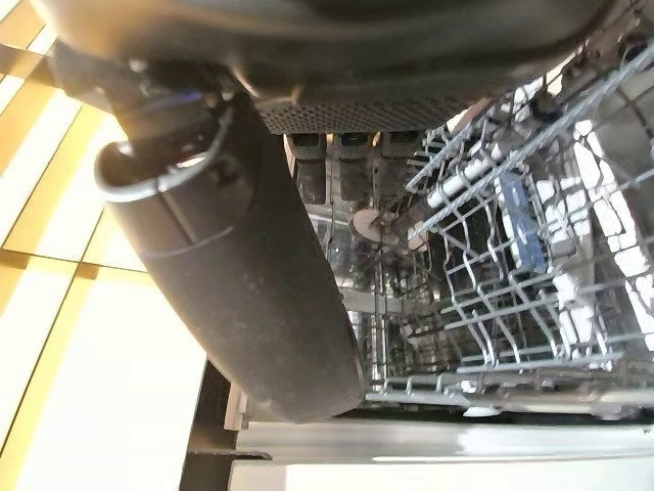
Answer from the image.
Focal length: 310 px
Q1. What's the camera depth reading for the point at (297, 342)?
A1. Estimated at 68 mm.

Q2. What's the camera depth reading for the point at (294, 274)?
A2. Estimated at 63 mm.

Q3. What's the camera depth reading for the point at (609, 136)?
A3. Estimated at 245 mm.

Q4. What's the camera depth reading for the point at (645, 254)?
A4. Estimated at 189 mm.

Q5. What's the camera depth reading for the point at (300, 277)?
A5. Estimated at 64 mm.

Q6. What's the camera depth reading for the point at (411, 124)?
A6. Estimated at 76 mm.

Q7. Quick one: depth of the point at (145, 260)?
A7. Roughly 54 mm from the viewpoint.

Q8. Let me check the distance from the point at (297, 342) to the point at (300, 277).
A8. About 15 mm apart.

